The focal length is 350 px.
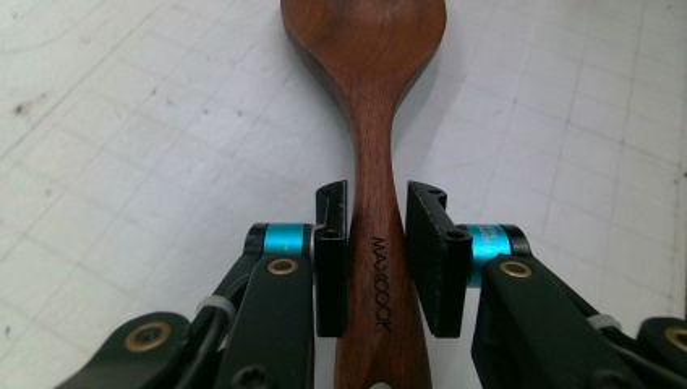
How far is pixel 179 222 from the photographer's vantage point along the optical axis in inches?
4.99

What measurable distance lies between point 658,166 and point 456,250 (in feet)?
0.439

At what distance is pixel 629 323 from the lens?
0.119 metres

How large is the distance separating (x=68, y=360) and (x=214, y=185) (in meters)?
0.070

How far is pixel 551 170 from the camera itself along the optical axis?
0.467ft

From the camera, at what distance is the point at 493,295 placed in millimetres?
64

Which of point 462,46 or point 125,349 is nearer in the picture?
point 125,349

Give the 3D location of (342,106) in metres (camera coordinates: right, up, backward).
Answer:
(0.000, 0.031, -0.125)

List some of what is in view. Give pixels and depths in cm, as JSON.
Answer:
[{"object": "dark wooden spoon", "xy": [368, 122], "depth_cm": 11.4}]

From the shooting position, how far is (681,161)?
0.147 metres

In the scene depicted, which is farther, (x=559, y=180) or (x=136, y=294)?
(x=559, y=180)

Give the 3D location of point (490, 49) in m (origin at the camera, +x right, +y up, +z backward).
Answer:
(0.071, 0.070, -0.169)

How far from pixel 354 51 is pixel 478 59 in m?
0.067

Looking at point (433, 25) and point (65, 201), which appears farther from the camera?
point (433, 25)

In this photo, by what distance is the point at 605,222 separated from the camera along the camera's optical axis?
13.4cm

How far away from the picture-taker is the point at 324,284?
74 mm

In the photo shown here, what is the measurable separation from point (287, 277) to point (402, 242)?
0.123 feet

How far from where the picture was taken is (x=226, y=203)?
0.428ft
